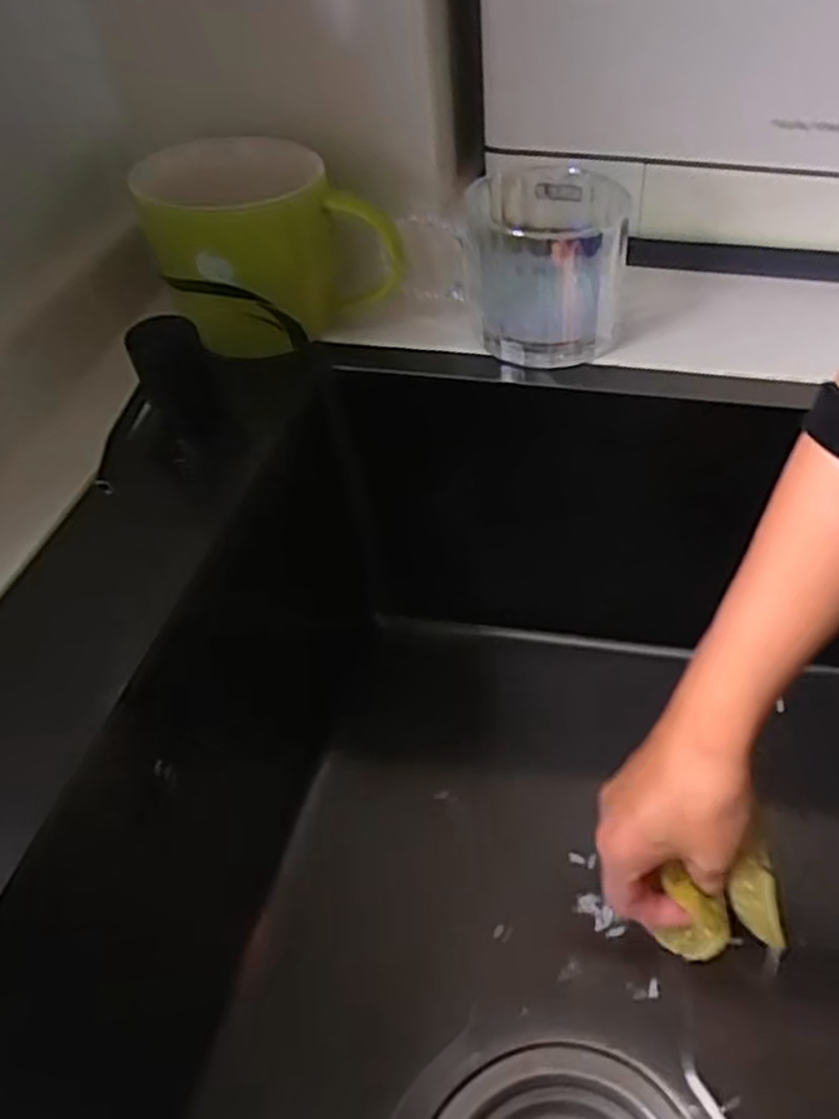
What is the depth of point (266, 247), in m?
0.415
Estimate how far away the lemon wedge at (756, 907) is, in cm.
42.2
